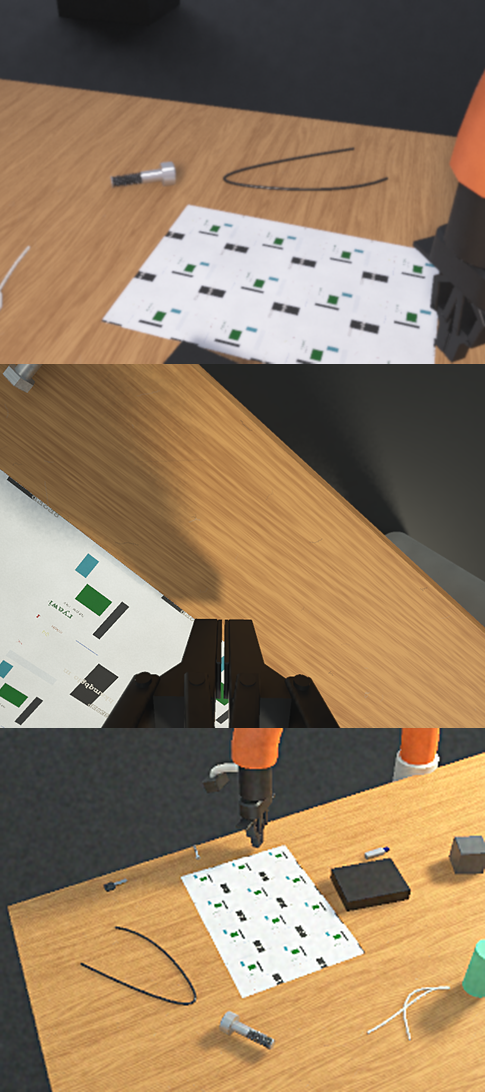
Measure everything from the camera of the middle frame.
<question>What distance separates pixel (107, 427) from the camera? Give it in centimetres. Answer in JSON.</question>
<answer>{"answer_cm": 10.8}</answer>
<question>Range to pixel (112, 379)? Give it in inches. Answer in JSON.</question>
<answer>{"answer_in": 4.0}</answer>
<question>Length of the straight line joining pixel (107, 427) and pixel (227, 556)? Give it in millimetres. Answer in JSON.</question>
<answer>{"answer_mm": 65}</answer>
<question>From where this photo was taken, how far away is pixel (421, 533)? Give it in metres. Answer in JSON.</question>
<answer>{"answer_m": 0.796}</answer>
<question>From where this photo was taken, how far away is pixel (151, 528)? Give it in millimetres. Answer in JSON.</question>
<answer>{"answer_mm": 121}</answer>
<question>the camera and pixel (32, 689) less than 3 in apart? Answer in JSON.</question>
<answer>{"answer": false}</answer>
